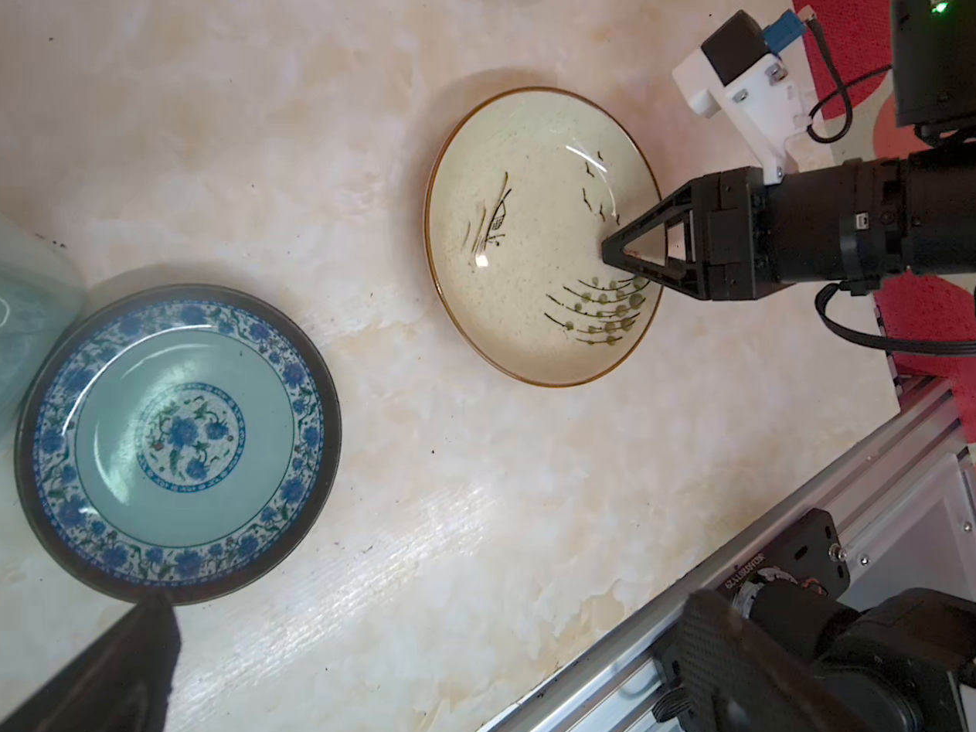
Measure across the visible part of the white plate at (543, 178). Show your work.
Physical size ≈ 18.8 cm
Edge pixels: (542, 88), (542, 385)
Apparent size = 385 - 88 = 297 px
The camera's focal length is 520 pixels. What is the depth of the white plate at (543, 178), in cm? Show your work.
Distance = focal length · physical size / apparent size = 520 · 18.8 / 297 = 32.9 cm
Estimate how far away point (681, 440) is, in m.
0.396
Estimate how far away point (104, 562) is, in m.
0.254
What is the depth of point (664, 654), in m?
0.376
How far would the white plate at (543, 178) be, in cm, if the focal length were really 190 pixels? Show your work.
Distance = focal length · physical size / apparent size = 190 · 18.8 / 297 = 12.0 cm
